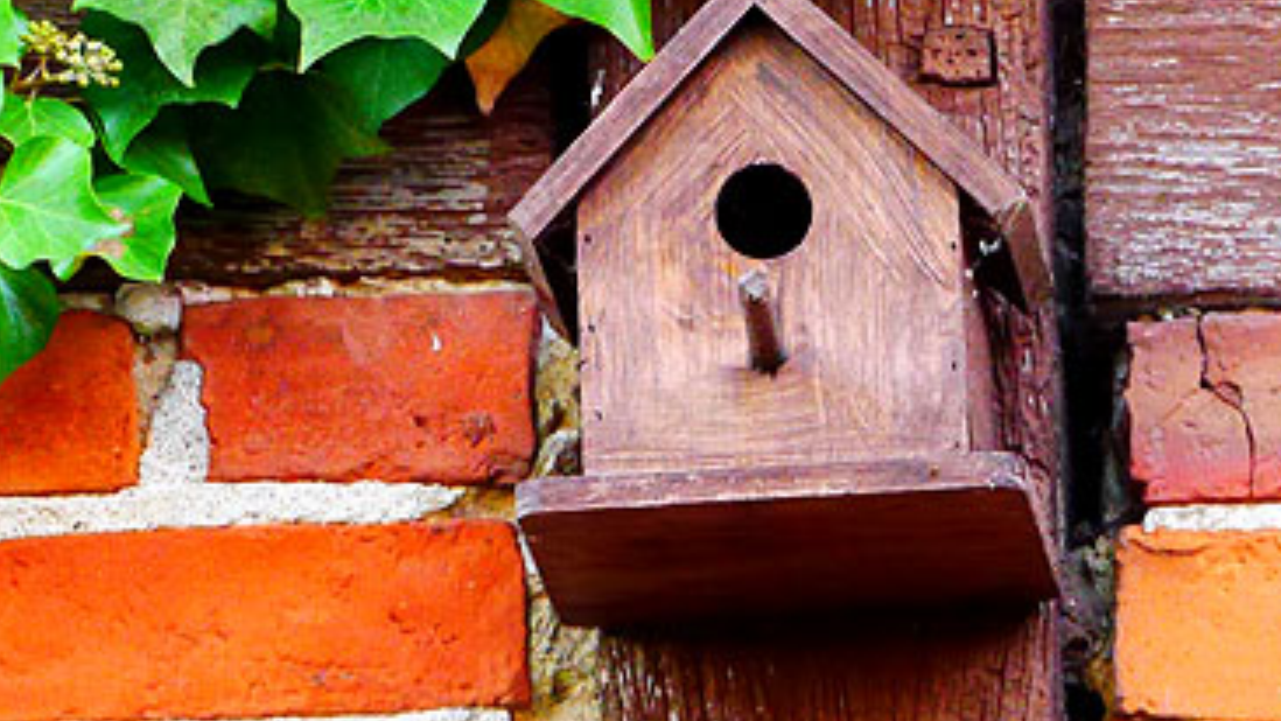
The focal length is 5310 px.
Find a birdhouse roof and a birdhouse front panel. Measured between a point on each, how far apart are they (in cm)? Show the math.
Birdhouse roof: at (820, 50), depth: about 142.0 cm
Birdhouse front panel: at (771, 281), depth: about 141.6 cm
Gap in the image plane: about 6.3 cm
Depth gap = 142.0 - 141.6 = 0.4 cm
Total distance = sqrt(gap in the image plane^2 + depth gap^2) = sqrt(6.3^2 + 0.4^2) = 6.3 cm
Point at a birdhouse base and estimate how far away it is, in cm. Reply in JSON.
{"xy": [792, 537], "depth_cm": 142.6}
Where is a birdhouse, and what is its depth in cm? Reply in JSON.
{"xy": [778, 334], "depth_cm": 141.3}
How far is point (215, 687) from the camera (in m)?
1.576
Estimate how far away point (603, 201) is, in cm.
143.2
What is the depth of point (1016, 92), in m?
1.549
